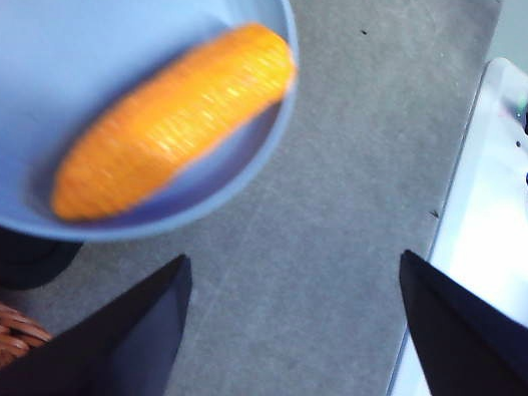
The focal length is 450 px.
Tapping the basket at (3, 335) on its left edge sends it which way, toward the centre or away from the centre of the image? toward the centre
After the wrist spins the camera 360 degrees about its viewing axis, where does the basket at (3, 335) appear, right or left? left
